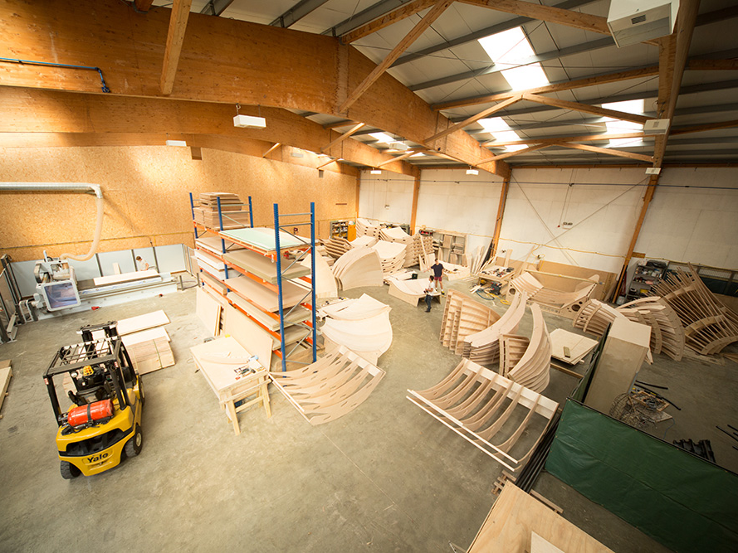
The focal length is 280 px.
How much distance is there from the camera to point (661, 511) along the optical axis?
3.67 meters

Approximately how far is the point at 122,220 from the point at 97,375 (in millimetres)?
8517

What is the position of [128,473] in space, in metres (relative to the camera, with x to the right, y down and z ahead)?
(-3.52, 2.87, 3.80)

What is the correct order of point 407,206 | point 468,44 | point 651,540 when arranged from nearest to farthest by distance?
point 651,540 < point 468,44 < point 407,206

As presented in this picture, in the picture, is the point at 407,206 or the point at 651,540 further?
the point at 407,206

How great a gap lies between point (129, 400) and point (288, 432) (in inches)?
101

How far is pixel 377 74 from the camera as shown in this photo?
495cm

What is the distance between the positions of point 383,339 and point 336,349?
48.7 inches

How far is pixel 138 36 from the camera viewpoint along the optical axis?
4.03m

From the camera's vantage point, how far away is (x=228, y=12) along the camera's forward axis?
4.58 m

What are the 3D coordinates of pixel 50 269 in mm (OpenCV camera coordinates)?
(-9682, -231, 7734)

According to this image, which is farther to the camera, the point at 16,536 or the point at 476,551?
the point at 16,536

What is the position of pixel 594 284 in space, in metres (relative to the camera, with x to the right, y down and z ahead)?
(8.15, 0.30, 10.81)

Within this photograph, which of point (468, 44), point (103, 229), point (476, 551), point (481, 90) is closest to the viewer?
point (476, 551)

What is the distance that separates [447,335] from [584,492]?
12.5 ft

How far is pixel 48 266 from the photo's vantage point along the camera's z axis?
7.74 m

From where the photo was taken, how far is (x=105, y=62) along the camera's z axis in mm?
3904

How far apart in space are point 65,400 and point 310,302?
5022 millimetres

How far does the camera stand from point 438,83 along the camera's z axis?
6.37 metres

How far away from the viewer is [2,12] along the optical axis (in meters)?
3.28

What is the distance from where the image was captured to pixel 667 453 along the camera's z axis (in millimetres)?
3475

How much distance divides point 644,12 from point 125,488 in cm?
720

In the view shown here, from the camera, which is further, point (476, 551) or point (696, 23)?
point (696, 23)
